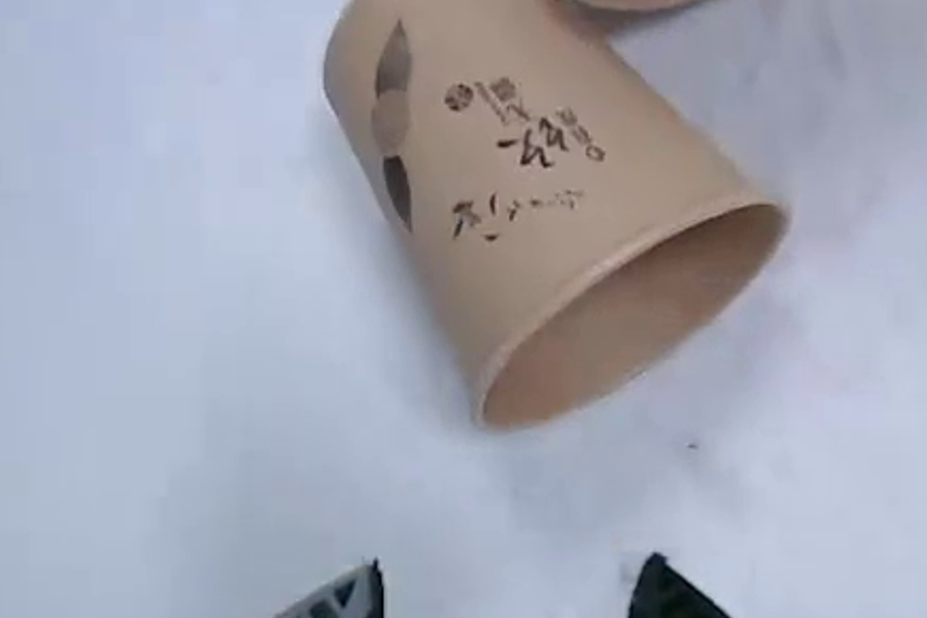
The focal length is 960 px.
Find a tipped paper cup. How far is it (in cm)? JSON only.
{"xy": [548, 186], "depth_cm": 17.0}
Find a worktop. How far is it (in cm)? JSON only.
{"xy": [15, 344], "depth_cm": 34.4}
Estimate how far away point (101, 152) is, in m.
0.31
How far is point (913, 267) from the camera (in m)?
0.20
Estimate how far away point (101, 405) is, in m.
0.33
